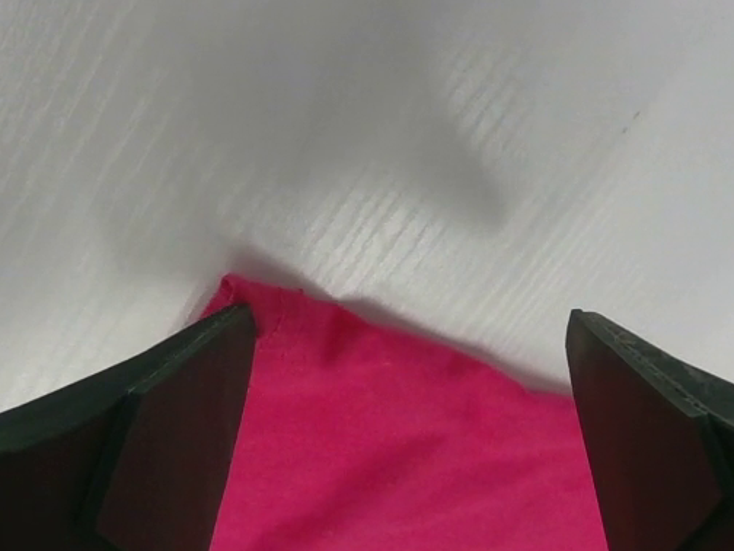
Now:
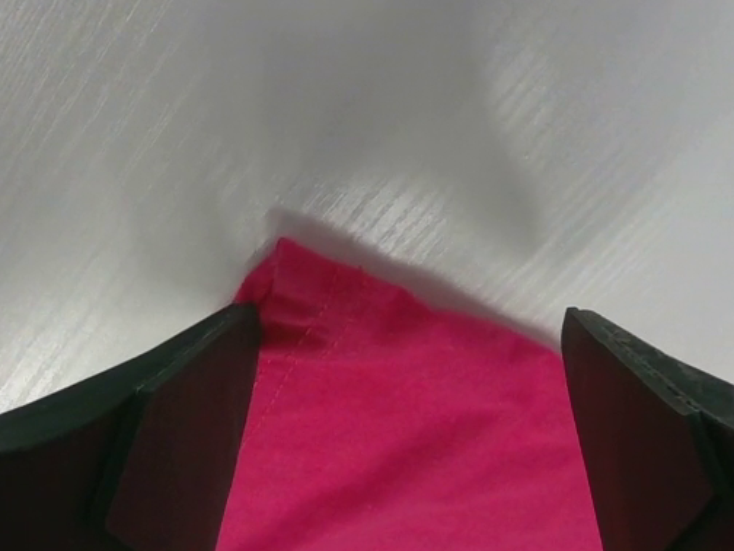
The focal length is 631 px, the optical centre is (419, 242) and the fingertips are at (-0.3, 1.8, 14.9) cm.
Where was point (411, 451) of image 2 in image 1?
[371, 468]
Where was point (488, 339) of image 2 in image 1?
[426, 354]
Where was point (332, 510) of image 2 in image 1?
[293, 540]
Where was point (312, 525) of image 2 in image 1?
out of view
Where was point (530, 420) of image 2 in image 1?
[480, 436]
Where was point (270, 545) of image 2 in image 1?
out of view
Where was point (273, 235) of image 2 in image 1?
[218, 272]
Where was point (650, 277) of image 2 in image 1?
[573, 290]
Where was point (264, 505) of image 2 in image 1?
[227, 536]
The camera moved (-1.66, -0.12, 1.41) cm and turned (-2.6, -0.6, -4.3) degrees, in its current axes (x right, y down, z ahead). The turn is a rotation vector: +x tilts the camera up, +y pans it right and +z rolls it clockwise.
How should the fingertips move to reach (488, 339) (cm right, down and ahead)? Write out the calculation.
Match in image 1: (426, 354)
Lens distortion: small
With the camera's turn undone = (426, 354) rotated by (2.6, 0.6, 4.3) degrees = (425, 325)
Shift in x = 425 - 488 = -63 px
Pixels from centre = 425 - 419 = 6 px
Depth = (focal length × move right - pixels from centre × move ahead) / shift = (631 × (-1.66) - 6 × 1.41) / (-63) = (-1047.46 - 8.46) / (-63) = -1055.92 / (-63) = 16.8 cm
Right of the camera = (x - centre x) × depth / focal length = (488 - 419) × 16.8 / 631 = 1.8 cm
Down from the camera = (y - centre y) × depth / focal length = (339 - 242) × 16.8 / 631 = 2.6 cm
Offset = (right, down, depth) - fingertips = (1.8, 2.6, 16.8) - (-0.3, 1.8, 14.9) = (2.1, 0.8, 1.9) cm
Would closing now pinch that exact spot? no
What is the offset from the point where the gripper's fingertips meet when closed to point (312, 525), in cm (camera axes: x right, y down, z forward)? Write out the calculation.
Match in image 1: out of view, so can't triangulate
Depth by eye ≈ 19.0 cm
Right of the camera = (x - centre x) × depth / focal length = (312 - 419) × 19.0 / 631 = -3.2 cm
Down from the camera = (y - centre y) × depth / focal length = (525 - 242) × 19.0 / 631 = 8.5 cm
Offset = (right, down, depth) - fingertips = (-3.2, 8.5, 19.0) - (-0.3, 1.8, 14.9) = (-2.9, 6.7, 4.1) cm
Would closing now pinch that exact spot? no
